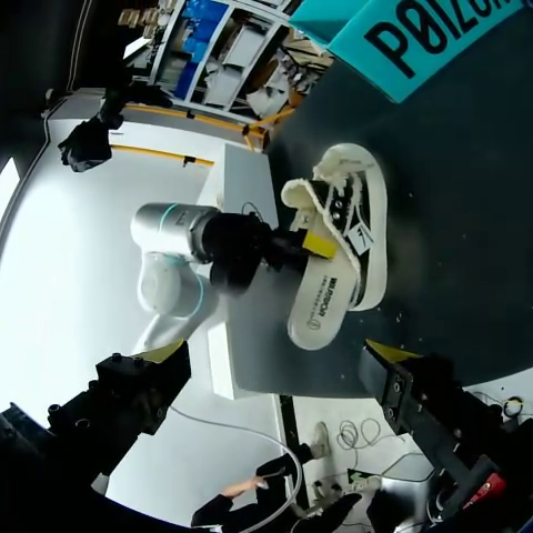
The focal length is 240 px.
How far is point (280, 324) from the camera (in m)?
0.52
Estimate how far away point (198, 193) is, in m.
1.88
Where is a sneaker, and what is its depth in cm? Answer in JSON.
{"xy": [345, 191], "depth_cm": 28.7}
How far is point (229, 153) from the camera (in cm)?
57.7
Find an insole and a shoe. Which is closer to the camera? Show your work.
Insole: at (328, 283), depth ≈ 27.3 cm
Shoe: at (321, 439), depth ≈ 125.1 cm
Comparison: 27.3 < 125.1
Closer to the camera: insole
